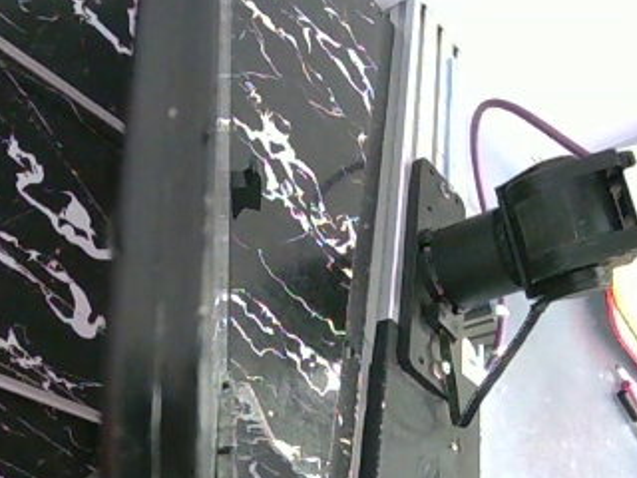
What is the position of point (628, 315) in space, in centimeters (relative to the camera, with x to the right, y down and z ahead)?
(34.8, 8.9, 93.1)

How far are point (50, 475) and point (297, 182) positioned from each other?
0.884ft

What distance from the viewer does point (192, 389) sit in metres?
0.063

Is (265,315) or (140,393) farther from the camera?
(265,315)

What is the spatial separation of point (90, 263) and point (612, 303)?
709 millimetres

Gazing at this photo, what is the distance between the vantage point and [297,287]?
0.472 m

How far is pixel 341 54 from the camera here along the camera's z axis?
62.1cm

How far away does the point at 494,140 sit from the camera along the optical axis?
0.832m

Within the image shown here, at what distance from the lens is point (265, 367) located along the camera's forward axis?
1.386 ft

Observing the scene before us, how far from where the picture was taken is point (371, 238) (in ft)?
1.863

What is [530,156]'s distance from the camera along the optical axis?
2.968 ft

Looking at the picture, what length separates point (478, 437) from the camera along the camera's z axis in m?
0.583

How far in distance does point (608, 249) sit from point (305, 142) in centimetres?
20.3

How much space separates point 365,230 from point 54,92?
10.38 inches

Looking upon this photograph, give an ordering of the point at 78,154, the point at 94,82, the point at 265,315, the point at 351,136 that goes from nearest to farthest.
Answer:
1. the point at 78,154
2. the point at 94,82
3. the point at 265,315
4. the point at 351,136

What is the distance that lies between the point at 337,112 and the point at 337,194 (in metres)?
0.073

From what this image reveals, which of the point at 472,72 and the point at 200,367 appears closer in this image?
the point at 200,367

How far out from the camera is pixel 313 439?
0.437 m

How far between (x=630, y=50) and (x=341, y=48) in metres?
0.368

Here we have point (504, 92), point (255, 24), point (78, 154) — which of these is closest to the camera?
point (78, 154)

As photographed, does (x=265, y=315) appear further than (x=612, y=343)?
No

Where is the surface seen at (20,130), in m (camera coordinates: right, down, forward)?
(-0.135, -0.049, 0.341)

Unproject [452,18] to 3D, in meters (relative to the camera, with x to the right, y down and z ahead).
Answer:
(0.130, -0.218, 0.818)
